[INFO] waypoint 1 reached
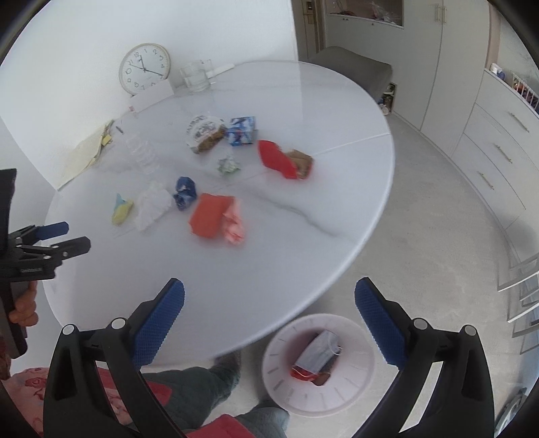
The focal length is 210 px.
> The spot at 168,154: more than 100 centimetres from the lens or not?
No
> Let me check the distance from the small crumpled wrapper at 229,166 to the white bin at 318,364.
Approx. 58.8 centimetres
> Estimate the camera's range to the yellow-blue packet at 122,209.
Approx. 34.0 centimetres
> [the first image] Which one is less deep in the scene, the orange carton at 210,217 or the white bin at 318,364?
The orange carton
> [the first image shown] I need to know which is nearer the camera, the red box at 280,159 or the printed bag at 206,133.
The red box
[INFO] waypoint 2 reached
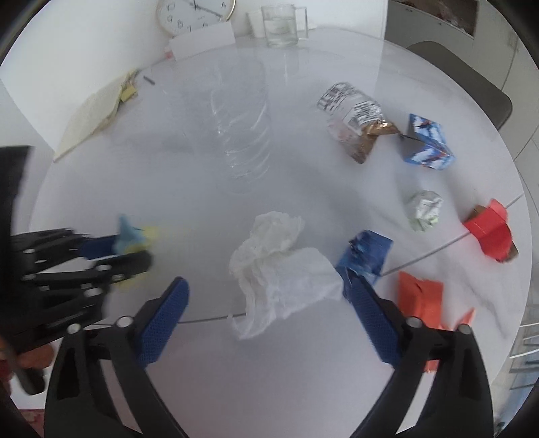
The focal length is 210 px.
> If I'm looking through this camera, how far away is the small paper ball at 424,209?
Approx. 14.9 centimetres
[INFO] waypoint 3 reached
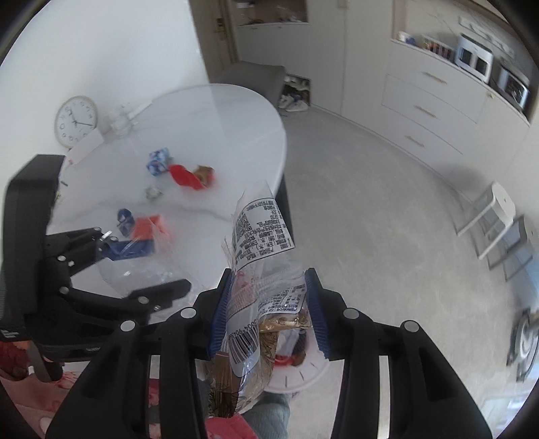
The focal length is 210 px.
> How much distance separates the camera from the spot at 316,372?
Approx. 38.7 centimetres
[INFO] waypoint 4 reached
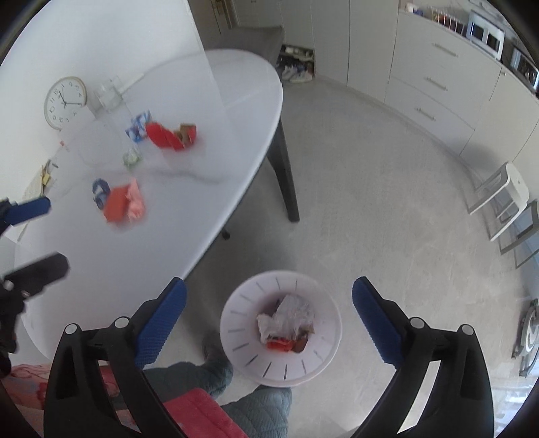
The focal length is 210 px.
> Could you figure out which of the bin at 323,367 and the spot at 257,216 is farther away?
The spot at 257,216
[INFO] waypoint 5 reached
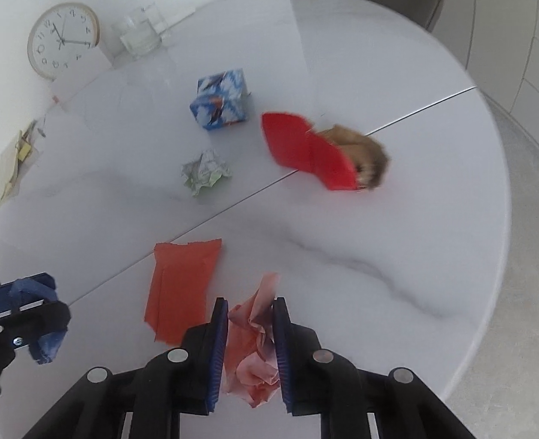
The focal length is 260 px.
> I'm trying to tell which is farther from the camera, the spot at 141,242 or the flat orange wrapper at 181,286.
The spot at 141,242
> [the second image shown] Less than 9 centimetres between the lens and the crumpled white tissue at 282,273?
No
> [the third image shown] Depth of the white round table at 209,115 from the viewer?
Approx. 58.9 centimetres
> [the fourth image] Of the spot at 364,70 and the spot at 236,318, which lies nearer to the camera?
The spot at 236,318
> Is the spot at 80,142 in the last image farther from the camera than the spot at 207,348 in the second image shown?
Yes
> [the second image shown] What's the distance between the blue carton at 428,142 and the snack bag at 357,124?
Approx. 8.0 centimetres
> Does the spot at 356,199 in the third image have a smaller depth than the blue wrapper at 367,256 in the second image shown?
No
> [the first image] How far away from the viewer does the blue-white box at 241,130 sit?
Approx. 35.8 centimetres
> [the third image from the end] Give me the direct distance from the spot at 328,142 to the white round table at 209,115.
Approx. 128.0 centimetres
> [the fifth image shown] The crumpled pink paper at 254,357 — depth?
Approx. 11.0 centimetres
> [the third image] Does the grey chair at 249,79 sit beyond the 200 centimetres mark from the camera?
No
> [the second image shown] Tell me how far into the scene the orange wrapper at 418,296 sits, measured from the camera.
Approx. 12.0 centimetres
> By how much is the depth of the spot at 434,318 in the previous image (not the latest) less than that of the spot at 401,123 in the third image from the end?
62.1 centimetres
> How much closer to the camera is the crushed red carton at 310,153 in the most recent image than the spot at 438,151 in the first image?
112.2 centimetres
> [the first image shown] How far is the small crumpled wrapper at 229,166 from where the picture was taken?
Approx. 34.8 centimetres
